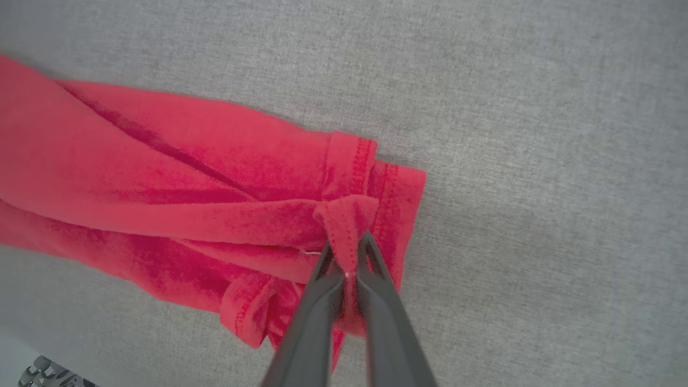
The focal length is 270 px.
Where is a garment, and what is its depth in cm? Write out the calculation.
Pixel: (162, 194)
Opposite edges: (166, 300), (218, 101)
Span in the image = sqrt((218 - 166)^2 + (300 - 101)^2) = 206 px
Real span ≈ 10.5 cm
Distance = focal length * real span / span in the image = 270 * 10.5 / 206 = 13.8 cm
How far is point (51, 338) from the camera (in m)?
0.178
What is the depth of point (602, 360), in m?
0.121
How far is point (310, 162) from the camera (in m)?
0.123
